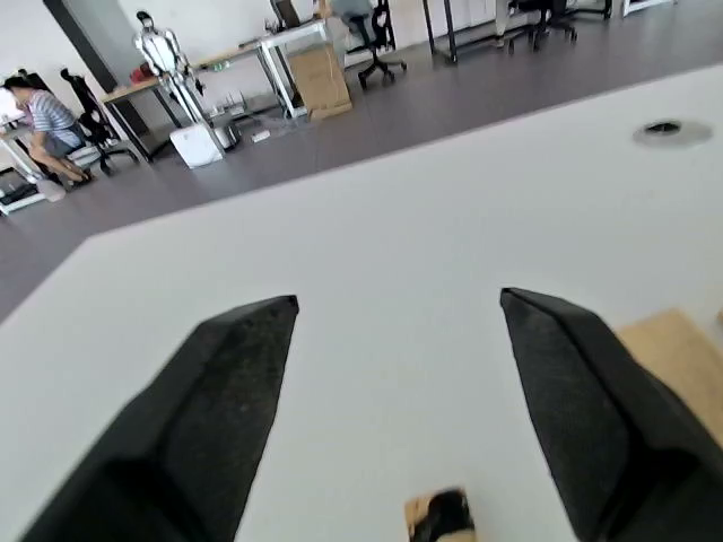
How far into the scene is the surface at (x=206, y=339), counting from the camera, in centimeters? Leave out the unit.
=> 6.6
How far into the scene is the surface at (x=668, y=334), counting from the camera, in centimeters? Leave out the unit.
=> 16.6
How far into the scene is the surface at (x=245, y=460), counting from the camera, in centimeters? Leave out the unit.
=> 6.8
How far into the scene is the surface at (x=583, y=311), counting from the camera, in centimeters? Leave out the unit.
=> 7.0
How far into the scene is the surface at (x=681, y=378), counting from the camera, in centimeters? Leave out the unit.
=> 14.7
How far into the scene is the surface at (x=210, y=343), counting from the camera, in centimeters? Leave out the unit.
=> 6.4
